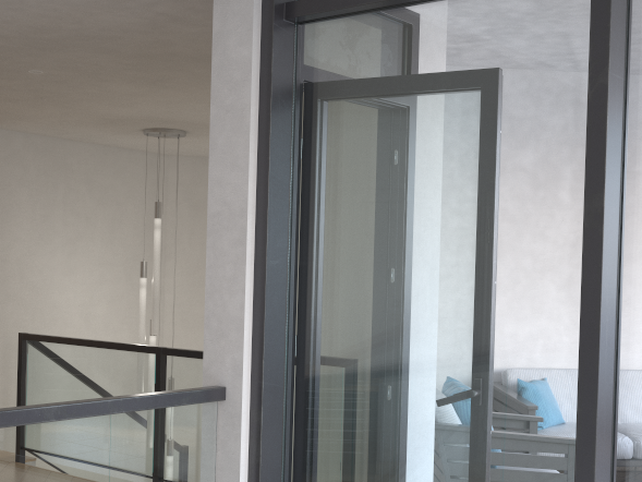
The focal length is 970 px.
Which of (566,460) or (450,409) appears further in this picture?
(450,409)

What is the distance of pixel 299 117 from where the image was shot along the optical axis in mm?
3587

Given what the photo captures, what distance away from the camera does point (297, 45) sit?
3.61 metres

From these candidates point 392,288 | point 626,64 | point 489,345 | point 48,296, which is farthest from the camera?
point 48,296

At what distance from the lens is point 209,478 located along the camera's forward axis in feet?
11.4

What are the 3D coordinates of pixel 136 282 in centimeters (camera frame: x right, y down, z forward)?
(-184, 42, 959)

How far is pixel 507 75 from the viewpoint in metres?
3.10

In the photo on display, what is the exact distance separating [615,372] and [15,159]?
6.72 m

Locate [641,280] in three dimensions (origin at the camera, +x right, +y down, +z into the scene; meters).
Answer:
(0.92, 0.12, 2.81)

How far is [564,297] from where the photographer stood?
295 centimetres

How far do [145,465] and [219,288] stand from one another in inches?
27.9

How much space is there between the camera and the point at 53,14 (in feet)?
14.9

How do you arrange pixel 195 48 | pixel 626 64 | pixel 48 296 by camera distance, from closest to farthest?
pixel 626 64 → pixel 195 48 → pixel 48 296

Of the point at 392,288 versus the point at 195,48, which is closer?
the point at 392,288

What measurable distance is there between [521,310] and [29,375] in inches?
205

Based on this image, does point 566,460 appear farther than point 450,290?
No

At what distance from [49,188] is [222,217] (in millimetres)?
5599

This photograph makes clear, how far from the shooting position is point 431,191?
10.6 feet

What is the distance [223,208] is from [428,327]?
0.89 meters

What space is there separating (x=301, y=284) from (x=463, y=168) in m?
0.76

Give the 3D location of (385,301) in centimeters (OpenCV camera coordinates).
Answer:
(22, 21, 333)

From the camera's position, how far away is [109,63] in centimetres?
558

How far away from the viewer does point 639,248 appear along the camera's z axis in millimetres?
2823
